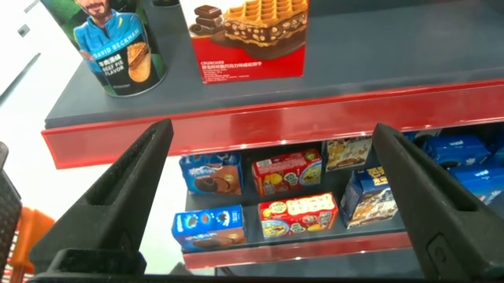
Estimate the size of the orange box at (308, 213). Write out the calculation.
Actual span ~ 14.2 cm
Edges: (261, 221), (337, 209)
Span in the image = sqrt((337 - 261)**2 + (221 - 209)**2) = 77 px
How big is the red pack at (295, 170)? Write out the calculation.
Actual span ~ 14.9 cm
Edges: (254, 180), (321, 165)
Span in the image = sqrt((321 - 254)**2 + (180 - 165)**2) = 69 px
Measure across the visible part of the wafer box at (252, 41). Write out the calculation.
Actual span ~ 9.4 cm
Edges: (192, 41), (305, 41)
Span in the image = 305 - 192 = 113 px
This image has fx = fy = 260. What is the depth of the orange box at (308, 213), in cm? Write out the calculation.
Depth = focal length * actual span / span in the image = 260 * 14.2 / 77 = 47.9 cm
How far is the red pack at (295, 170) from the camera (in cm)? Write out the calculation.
Depth = focal length * actual span / span in the image = 260 * 14.9 / 69 = 56.1 cm
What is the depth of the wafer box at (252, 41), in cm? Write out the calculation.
Depth = focal length * actual span / span in the image = 260 * 9.4 / 113 = 21.6 cm
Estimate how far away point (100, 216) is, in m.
0.075
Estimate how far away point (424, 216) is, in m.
0.086
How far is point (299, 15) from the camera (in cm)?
19.7
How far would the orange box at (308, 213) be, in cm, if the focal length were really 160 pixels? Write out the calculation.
Depth = focal length * actual span / span in the image = 160 * 14.2 / 77 = 29.5 cm
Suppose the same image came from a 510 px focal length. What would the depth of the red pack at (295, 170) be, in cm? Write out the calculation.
Depth = focal length * actual span / span in the image = 510 * 14.9 / 69 = 110.1 cm
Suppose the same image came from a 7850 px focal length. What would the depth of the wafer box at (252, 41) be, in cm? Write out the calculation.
Depth = focal length * actual span / span in the image = 7850 * 9.4 / 113 = 653.0 cm
